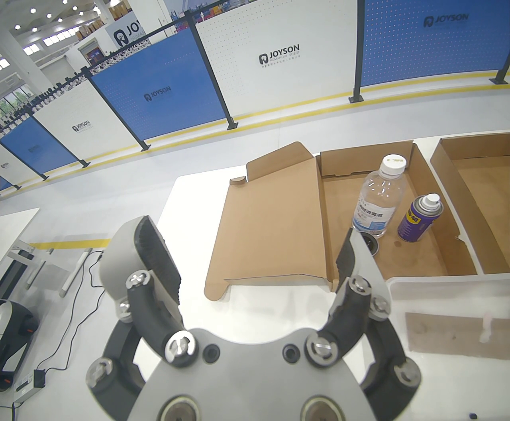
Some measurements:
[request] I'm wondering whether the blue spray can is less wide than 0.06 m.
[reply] yes
